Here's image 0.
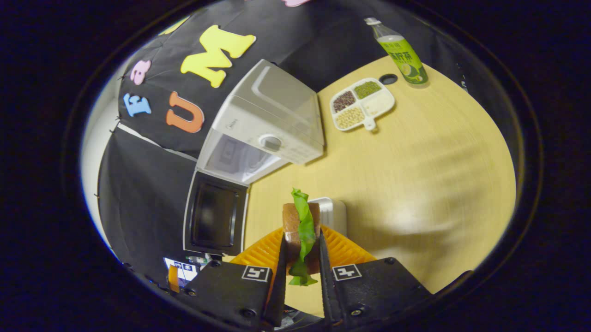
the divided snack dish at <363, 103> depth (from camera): 286 mm
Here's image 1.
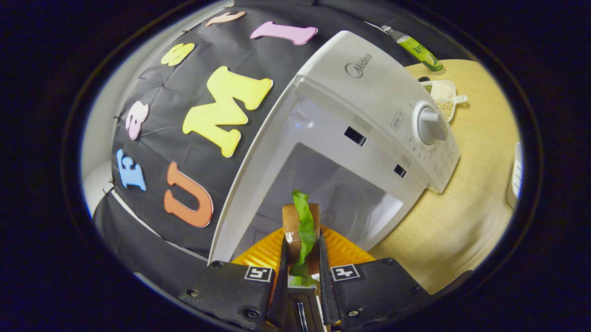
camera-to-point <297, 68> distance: 439 mm
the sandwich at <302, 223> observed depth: 113 mm
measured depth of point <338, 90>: 91 mm
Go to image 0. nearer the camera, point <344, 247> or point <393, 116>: point <344, 247>
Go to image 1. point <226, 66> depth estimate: 429 mm
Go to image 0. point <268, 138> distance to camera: 273 mm
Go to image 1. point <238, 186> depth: 116 mm
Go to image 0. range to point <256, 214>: 477 mm
